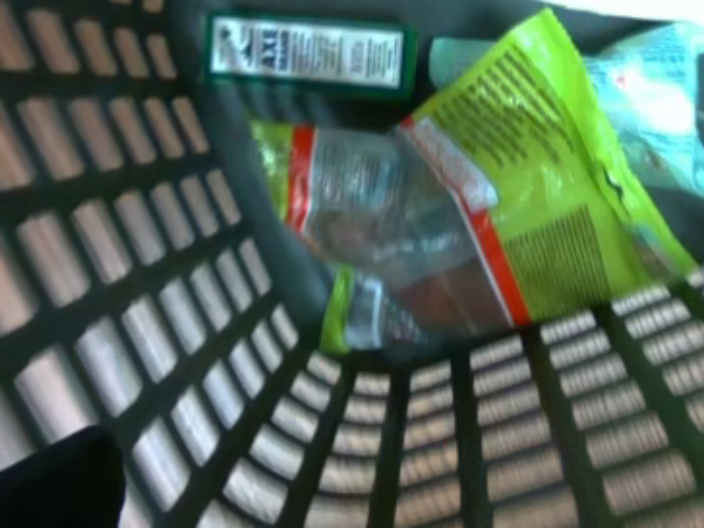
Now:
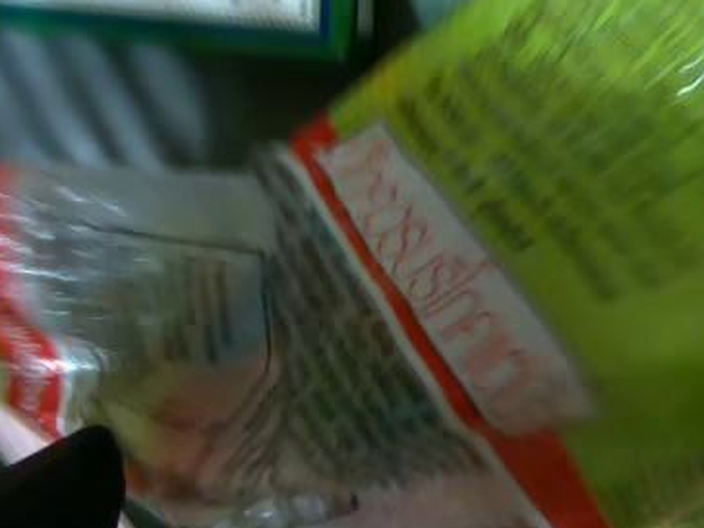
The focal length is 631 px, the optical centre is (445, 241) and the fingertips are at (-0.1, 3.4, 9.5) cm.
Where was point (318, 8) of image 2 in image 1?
[399, 80]
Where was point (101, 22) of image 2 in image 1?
[313, 84]
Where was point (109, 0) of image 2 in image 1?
[317, 76]
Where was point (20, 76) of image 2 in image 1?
[281, 104]
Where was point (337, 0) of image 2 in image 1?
[406, 77]
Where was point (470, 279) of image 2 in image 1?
[460, 162]
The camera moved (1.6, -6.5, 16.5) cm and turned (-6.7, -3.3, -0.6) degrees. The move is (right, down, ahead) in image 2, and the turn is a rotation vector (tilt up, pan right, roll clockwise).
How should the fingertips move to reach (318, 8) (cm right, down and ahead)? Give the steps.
Same point in image 1: (399, 80)
Lens distortion: small
With the camera's turn undone = (399, 80) rotated by (6.7, 3.3, 0.6) degrees = (437, -1)
Parallax in x = 437 − 318 = 119 px
Pixels from centre = 437 − 445 = -8 px
Depth = (focal length × move right − pixels from centre × move ahead) / parallax = (631 × 1.6 − (-8) × 16.5) / 119 = (1009.6 − (-132)) / 119 = 1141.6 / 119 = 9.6 cm
Right of the camera = (x − centre x) × depth / focal length = (318 − 445) × 9.6 / 631 = -1.9 cm
Down from the camera = (y − centre y) × depth / focal length = (8 − 241) × 9.6 / 631 = -3.5 cm
From the fingertips = (right, down, depth) − fingertips = (-1.9, -3.5, 9.6) − (-0.1, 3.4, 9.5) = (-1.8, -6.9, 0.1) cm
Between the fingers? no
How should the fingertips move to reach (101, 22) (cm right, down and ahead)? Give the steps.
Same point in image 1: (313, 84)
Lens distortion: small
With the camera's turn undone = (313, 84) rotated by (6.7, 3.3, 0.6) degrees = (348, 4)
Parallax in x = 348 − 101 = 247 px
Pixels from centre = 348 − 445 = -97 px
Depth = (focal length × move right − pixels from centre × move ahead) / parallax = (631 × 1.6 − (-97) × 16.5) / 247 = (1009.6 − (-1600.5)) / 247 = 2610.1 / 247 = 10.6 cm
Right of the camera = (x − centre x) × depth / focal length = (101 − 445) × 10.6 / 631 = -5.8 cm
Down from the camera = (y − centre y) × depth / focal length = (22 − 241) × 10.6 / 631 = -3.7 cm
From the fingertips = (right, down, depth) − fingertips = (-5.8, -3.7, 10.6) − (-0.1, 3.4, 9.5) = (-5.7, -7.1, 1.1) cm
Between the fingers? no
